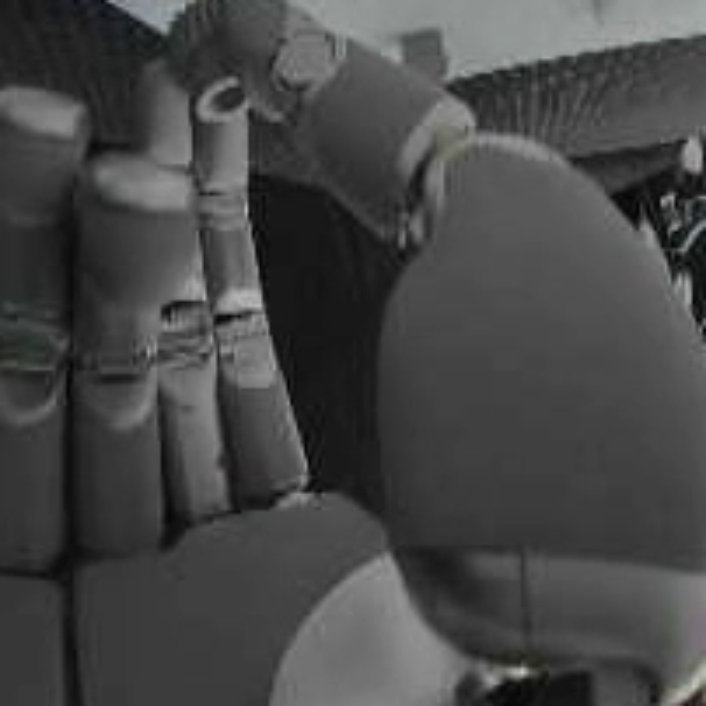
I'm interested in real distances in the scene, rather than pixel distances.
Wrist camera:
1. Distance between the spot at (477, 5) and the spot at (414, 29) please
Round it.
3 centimetres
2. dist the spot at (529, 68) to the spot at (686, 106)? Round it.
23 centimetres
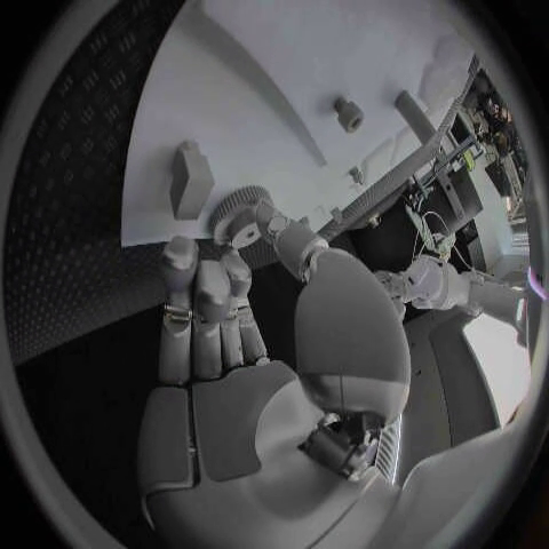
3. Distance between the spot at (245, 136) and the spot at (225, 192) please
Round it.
4 centimetres
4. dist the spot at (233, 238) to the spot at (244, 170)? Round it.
4 centimetres
